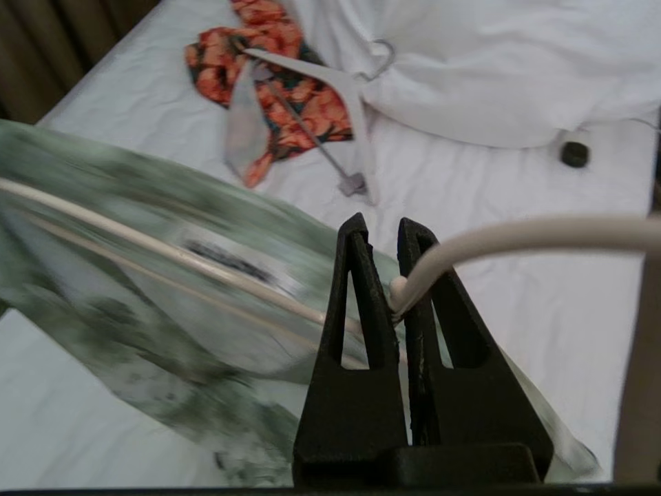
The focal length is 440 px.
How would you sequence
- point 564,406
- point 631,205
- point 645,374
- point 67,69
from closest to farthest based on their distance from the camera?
point 564,406 → point 631,205 → point 645,374 → point 67,69

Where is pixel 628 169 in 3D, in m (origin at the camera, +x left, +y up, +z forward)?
(-0.638, 0.167, 0.913)

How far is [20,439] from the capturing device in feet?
2.056

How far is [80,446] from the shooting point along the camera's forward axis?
0.626 m

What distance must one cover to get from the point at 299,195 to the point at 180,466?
0.486 metres

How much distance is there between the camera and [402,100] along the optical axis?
2.802 ft

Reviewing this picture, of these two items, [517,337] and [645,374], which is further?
[645,374]

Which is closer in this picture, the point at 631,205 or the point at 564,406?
the point at 564,406

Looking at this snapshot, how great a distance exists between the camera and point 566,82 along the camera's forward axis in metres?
0.787

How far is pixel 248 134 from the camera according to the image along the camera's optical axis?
0.879 metres

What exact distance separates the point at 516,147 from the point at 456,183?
0.520 feet

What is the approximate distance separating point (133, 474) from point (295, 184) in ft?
1.757

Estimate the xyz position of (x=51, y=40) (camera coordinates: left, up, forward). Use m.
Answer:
(0.897, 0.670, 1.478)

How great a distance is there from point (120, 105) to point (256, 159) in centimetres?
31.6

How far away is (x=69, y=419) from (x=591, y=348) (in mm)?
815

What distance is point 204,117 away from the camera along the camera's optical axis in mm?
922

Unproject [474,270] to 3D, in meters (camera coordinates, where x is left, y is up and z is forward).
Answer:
(-0.255, -0.040, 0.779)

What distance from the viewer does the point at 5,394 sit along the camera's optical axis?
0.652 meters

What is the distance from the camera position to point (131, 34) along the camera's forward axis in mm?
1033

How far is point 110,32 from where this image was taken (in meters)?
1.593

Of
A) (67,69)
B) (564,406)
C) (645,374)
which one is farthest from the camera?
(67,69)

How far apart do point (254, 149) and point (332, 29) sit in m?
0.294

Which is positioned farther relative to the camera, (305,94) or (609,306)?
(305,94)
